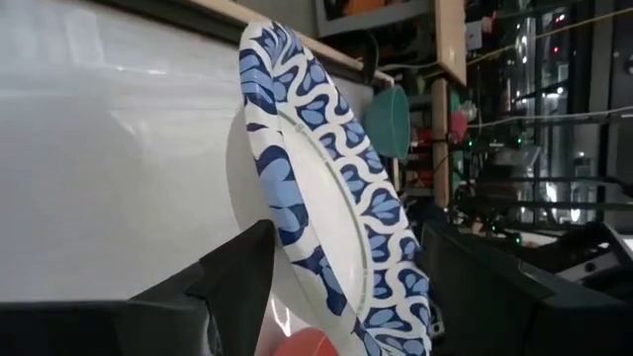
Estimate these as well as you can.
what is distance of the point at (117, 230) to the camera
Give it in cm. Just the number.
22.5
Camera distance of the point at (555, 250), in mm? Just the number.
230
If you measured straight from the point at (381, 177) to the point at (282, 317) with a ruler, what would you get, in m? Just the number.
0.280
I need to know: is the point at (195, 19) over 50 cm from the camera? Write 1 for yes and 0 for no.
0
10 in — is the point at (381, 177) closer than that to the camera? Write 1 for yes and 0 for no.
1
